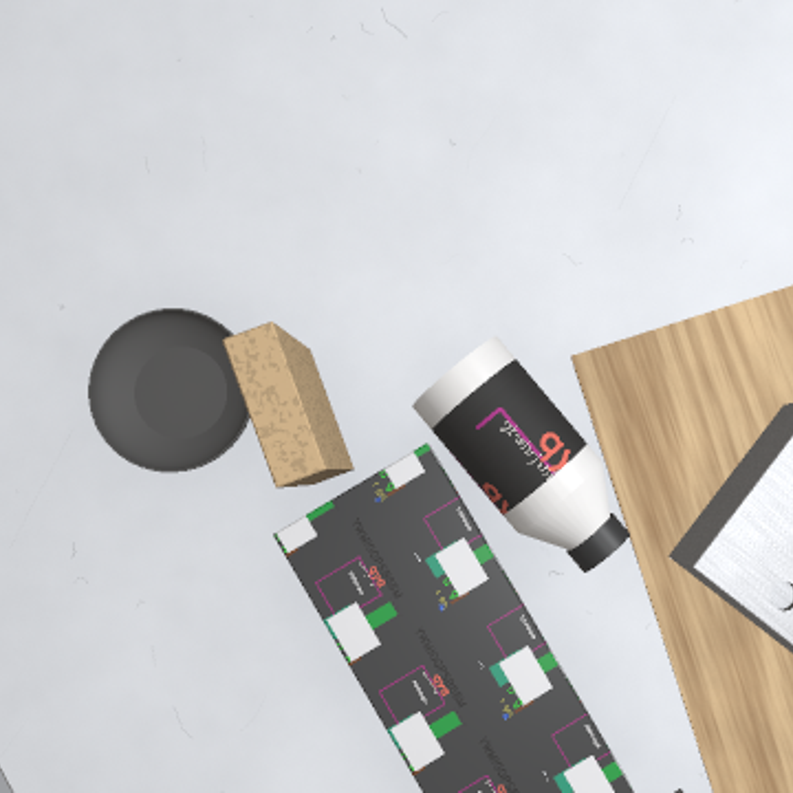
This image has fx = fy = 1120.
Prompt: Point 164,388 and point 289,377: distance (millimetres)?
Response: 137 mm.

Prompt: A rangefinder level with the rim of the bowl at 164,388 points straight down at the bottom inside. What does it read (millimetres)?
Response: 18 mm.

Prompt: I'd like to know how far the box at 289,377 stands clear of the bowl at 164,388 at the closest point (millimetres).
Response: 6 mm.

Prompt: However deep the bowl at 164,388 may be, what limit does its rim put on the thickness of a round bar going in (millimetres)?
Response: 80 mm.

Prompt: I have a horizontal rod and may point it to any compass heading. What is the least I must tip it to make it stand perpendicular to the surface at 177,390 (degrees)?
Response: 90 degrees.

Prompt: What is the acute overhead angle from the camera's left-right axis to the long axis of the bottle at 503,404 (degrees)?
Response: 50 degrees.

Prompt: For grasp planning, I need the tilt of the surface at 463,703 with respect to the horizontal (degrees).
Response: 0 degrees.

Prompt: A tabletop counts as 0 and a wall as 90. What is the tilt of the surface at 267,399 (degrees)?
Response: 0 degrees.

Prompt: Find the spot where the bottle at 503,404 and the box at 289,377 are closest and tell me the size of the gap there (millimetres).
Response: 40 mm.

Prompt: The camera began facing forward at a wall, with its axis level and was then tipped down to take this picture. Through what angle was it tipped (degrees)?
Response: 84 degrees.

